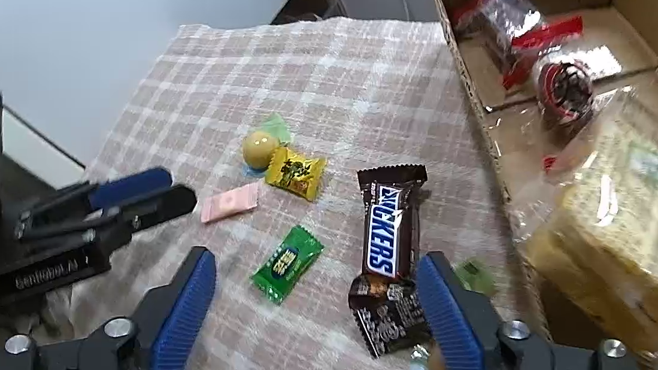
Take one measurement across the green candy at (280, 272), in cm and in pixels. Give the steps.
True size ≈ 4.7 cm
Edge pixels: (263, 294), (312, 234)
Size in pixels = √((312 − 263)² + (294 − 234)²) = 77 px
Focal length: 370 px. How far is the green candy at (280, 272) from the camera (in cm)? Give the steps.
Depth = focal length × true size ÷ size in pixels = 370 × 4.7 ÷ 77 = 22.6 cm
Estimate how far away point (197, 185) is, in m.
0.282
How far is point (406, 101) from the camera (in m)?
0.244
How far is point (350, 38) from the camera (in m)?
0.298
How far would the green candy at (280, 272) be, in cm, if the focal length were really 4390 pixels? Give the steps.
Depth = focal length × true size ÷ size in pixels = 4390 × 4.7 ÷ 77 = 268.0 cm
